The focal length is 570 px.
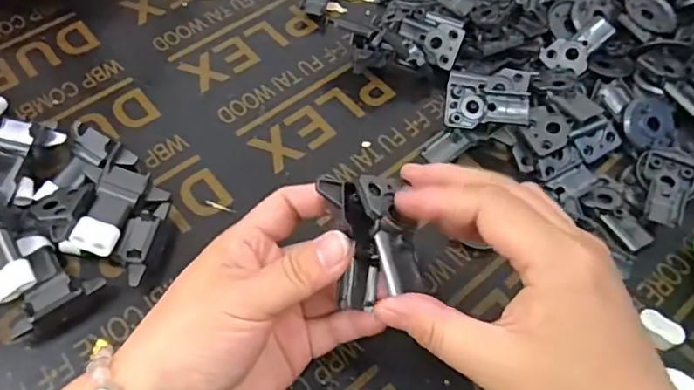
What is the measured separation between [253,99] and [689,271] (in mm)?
333

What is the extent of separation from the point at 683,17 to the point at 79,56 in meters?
0.50

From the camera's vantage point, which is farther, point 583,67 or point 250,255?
point 583,67

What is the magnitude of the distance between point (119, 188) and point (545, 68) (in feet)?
1.10

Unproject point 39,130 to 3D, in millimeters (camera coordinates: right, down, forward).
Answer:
(-207, -43, 375)

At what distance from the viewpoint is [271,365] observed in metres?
0.28

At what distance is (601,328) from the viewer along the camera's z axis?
0.708 feet

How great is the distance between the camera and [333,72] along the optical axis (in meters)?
0.47

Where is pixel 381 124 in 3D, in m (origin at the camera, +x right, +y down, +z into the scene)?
(0.026, -0.055, 0.444)

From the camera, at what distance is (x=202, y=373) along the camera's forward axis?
24.7 cm

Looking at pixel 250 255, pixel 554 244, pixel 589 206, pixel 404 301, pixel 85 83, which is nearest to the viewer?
pixel 554 244

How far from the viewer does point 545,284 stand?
0.22 meters

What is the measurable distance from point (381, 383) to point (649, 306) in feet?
0.59

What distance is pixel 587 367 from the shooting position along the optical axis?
216mm

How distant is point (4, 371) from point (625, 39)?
50.6cm

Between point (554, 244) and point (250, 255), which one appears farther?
point (250, 255)

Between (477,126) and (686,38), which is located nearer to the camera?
(477,126)

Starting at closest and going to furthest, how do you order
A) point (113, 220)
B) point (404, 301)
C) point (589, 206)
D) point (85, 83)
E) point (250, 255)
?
point (404, 301) < point (250, 255) < point (113, 220) < point (589, 206) < point (85, 83)

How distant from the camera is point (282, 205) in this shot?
0.30 metres

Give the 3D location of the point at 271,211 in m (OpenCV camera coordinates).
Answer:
(-0.040, 0.009, 0.301)

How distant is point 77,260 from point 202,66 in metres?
0.18

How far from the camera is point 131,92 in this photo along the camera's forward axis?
1.463 feet

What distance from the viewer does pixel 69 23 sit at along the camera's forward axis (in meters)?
0.48
